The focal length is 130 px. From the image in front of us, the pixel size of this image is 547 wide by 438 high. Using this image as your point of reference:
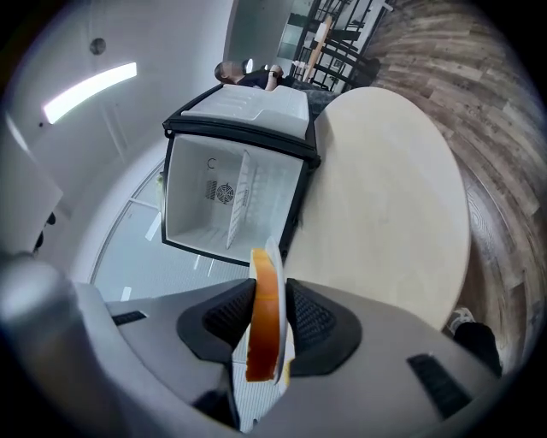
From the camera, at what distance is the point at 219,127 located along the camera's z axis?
293 mm

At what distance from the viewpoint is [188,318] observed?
4.4cm

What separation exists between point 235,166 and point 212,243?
34.2 centimetres

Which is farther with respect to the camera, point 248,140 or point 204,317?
point 248,140

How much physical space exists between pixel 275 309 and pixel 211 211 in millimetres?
595

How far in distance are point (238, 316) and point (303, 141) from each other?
1.213 feet

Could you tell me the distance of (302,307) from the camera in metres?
0.078

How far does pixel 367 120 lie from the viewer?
189 millimetres

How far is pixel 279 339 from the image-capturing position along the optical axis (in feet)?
0.256

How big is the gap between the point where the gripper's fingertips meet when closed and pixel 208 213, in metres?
0.566

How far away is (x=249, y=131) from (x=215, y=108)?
190 mm

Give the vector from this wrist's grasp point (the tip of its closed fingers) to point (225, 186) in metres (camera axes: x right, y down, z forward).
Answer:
(-0.214, -0.202, 0.458)

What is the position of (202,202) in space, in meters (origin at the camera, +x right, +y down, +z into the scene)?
(-0.317, -0.072, 0.531)

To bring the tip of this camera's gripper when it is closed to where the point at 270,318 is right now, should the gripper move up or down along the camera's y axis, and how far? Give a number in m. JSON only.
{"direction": "down", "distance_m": 0.024}

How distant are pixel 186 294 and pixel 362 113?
394mm

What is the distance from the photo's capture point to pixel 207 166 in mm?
495

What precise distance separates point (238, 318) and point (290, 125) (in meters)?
0.383

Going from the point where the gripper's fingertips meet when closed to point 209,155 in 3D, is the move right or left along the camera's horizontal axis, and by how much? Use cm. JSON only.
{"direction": "left", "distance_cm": 25.8}

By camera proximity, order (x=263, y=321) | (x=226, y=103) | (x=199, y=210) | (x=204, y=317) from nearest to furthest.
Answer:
(x=204, y=317), (x=263, y=321), (x=226, y=103), (x=199, y=210)

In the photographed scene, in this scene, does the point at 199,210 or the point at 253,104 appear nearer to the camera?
the point at 253,104

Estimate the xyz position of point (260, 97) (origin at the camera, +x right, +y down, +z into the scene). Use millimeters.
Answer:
(-52, -476, 400)

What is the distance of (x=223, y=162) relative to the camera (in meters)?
0.526

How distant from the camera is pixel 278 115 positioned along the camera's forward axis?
0.276 meters

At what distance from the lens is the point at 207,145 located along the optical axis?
1.235ft

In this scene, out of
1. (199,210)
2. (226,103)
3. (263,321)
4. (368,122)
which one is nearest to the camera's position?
(263,321)

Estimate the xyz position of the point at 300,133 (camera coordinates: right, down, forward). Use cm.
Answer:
(7.1, -22.4, 29.9)

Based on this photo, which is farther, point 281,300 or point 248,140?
point 248,140
